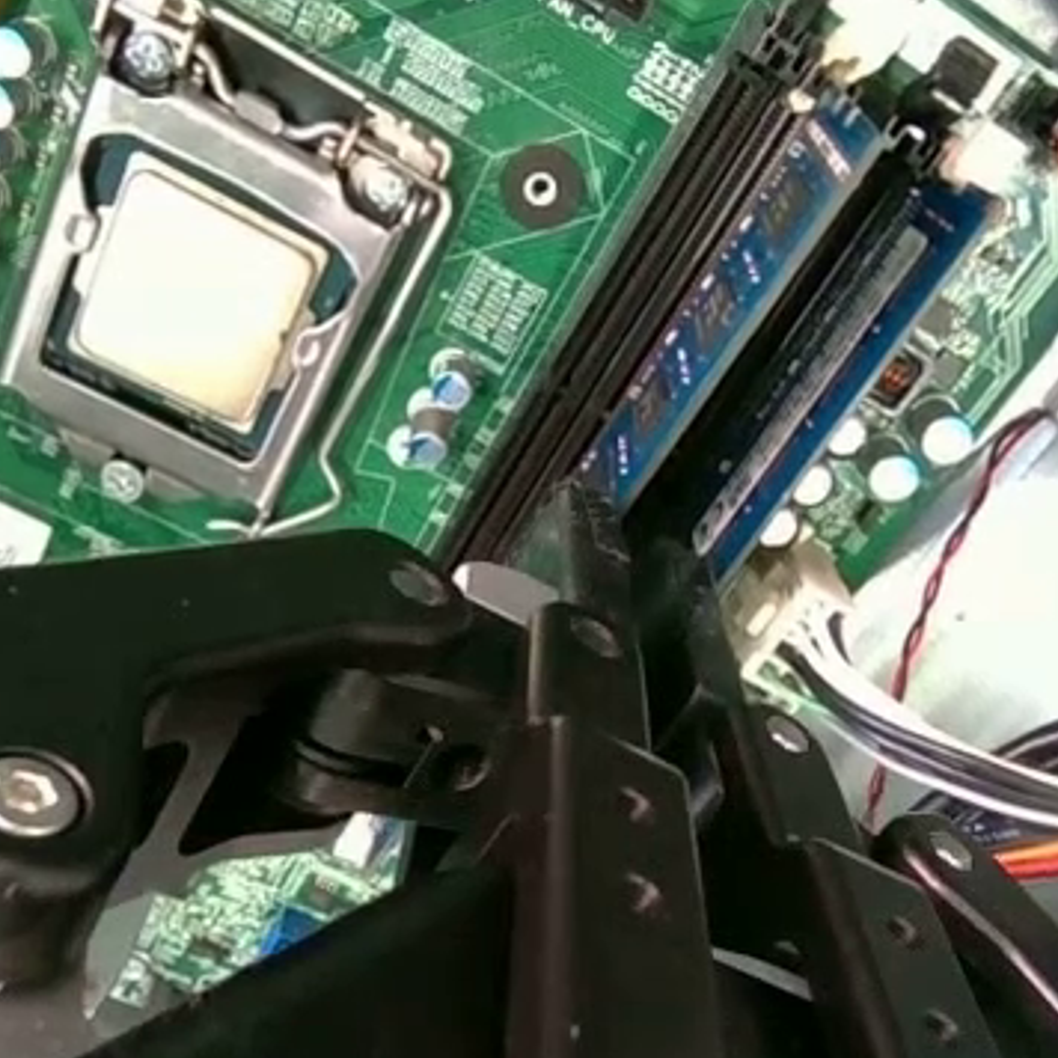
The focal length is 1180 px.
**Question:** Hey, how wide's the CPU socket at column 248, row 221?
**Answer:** around 5.1 cm

